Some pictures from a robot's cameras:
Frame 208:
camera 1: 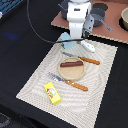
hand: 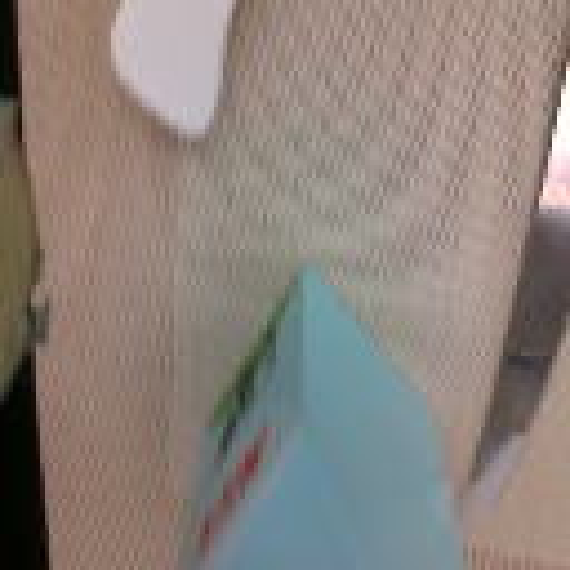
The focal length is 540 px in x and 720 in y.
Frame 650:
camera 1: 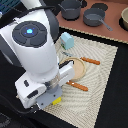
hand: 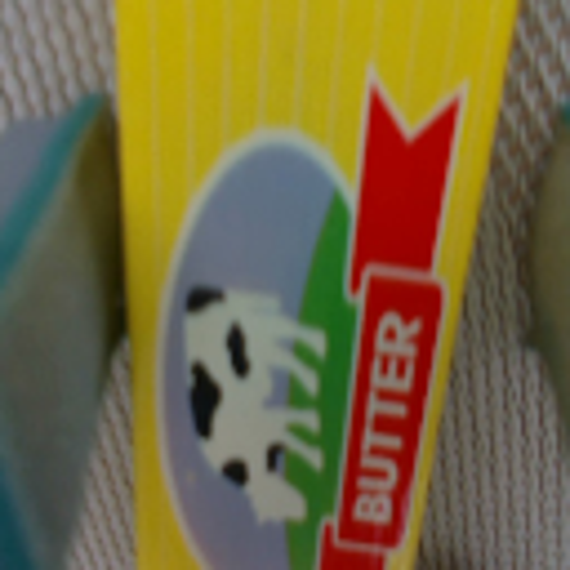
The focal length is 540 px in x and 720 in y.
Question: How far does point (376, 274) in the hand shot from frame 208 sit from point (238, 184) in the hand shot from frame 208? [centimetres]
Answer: 4.5 centimetres

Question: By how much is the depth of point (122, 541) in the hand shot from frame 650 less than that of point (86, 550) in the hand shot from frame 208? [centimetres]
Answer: 4.8 centimetres

